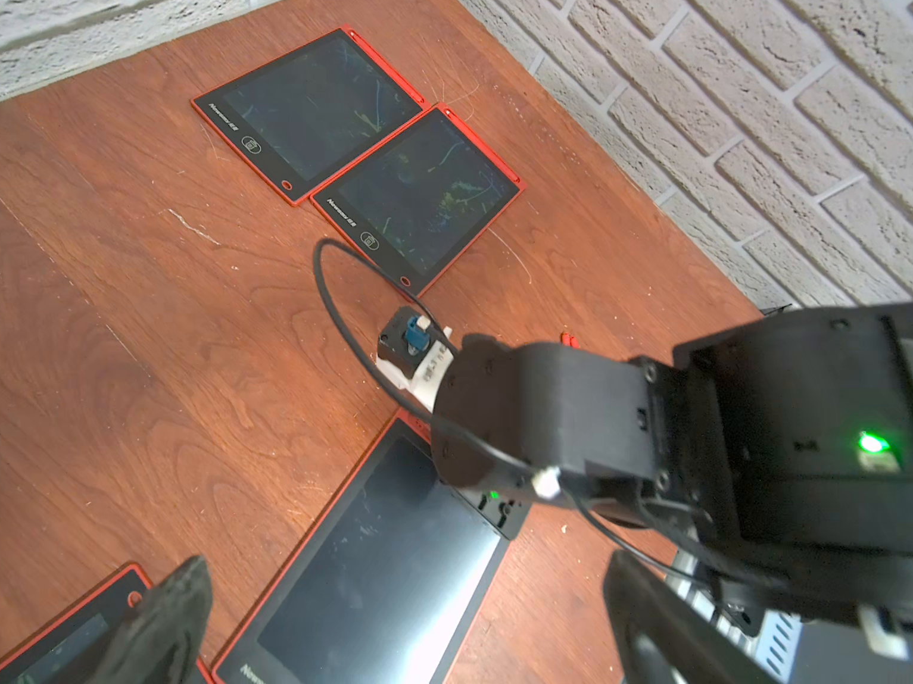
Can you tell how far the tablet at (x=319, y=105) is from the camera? 43.2 centimeters
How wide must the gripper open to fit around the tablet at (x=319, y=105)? 14.0 centimeters
